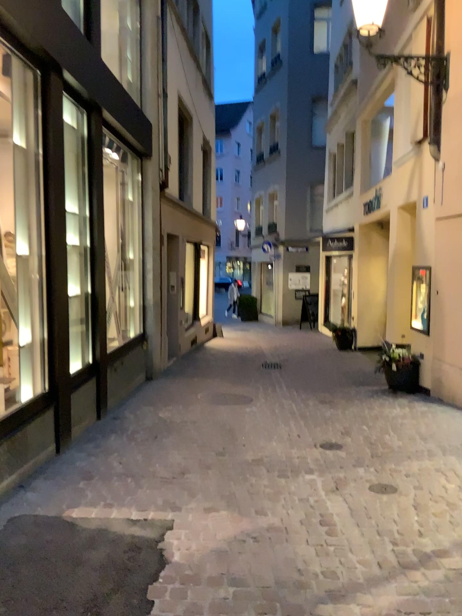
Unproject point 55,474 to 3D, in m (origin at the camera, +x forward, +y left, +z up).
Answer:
(3.58, 1.22, -1.21)

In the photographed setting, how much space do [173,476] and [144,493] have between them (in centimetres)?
33

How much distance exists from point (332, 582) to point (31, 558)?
56.9 inches

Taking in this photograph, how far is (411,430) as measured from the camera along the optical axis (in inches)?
178

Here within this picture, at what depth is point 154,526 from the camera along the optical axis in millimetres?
2846

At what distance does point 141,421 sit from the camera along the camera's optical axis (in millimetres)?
4926

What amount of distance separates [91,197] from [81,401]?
77.8 inches

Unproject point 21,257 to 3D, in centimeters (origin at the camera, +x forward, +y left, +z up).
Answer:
(388, 158, 33)

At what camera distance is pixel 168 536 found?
9.02 ft

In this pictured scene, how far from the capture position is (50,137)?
3.89 metres

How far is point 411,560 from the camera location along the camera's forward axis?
2.56 m

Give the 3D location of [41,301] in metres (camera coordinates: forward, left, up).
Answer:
(3.93, 1.46, 0.00)

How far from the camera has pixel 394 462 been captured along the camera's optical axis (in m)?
3.97

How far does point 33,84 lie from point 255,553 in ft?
11.4

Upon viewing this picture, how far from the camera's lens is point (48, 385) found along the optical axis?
4012 mm

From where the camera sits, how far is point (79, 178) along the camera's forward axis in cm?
471

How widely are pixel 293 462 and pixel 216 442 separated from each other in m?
0.73
